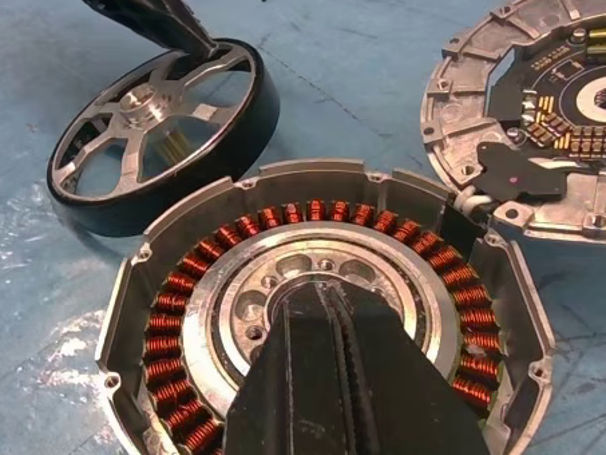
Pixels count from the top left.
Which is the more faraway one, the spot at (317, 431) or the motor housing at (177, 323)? motor housing at (177, 323)
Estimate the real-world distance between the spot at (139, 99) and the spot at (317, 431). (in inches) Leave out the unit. 6.3
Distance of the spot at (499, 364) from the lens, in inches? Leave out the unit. 4.5
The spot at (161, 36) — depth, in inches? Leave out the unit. 7.4
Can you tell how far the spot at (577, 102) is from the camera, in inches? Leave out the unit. 5.8
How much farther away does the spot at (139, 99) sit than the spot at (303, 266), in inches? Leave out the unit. 2.1
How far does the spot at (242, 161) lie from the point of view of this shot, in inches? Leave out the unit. 6.7
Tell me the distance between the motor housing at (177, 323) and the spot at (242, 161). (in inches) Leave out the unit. 2.5
